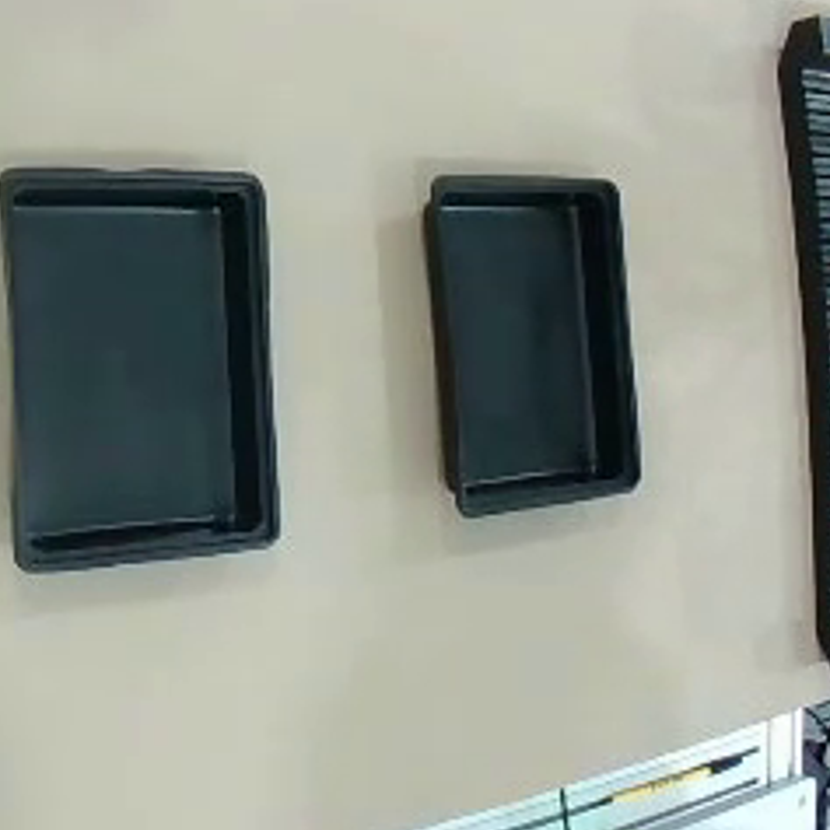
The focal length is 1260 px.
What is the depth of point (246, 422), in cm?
64.6
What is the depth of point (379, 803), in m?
0.71
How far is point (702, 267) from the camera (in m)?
0.80
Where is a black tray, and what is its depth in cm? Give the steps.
Location: (134, 271)
Edge pixels: (131, 171), (147, 556)
Size in pixels = sqrt((147 - 131)**2 + (556 - 171)**2) = 385 px
Real size ~ 18.9 cm
Distance = focal length * real size / size in pixels = 1260 * 18.9 / 385 = 61.9 cm
